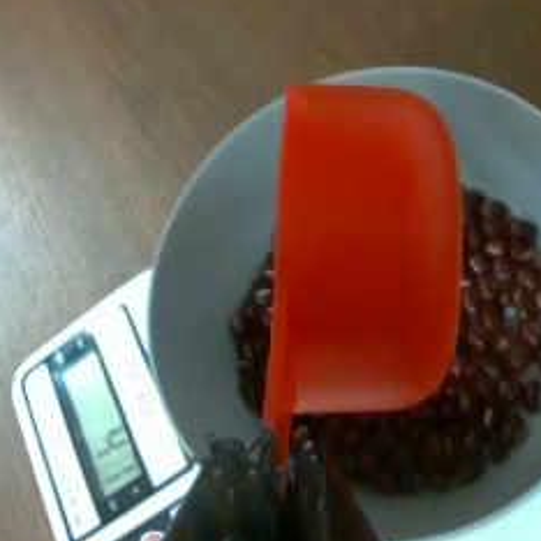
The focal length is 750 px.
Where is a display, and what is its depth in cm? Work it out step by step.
Pixel: (100, 421)
Edge pixels: (76, 362), (124, 487)
Size in the image = √((124 − 76)² + (487 − 362)²) = 134 px
Physical size ≈ 5.0 cm
Distance = focal length × physical size ÷ size in the image = 750 × 5.0 ÷ 134 = 28.0 cm
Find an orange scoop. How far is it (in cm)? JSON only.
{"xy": [368, 243], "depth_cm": 10.0}
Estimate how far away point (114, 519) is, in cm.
25.6
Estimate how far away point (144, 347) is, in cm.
27.1
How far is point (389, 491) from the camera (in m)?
0.196
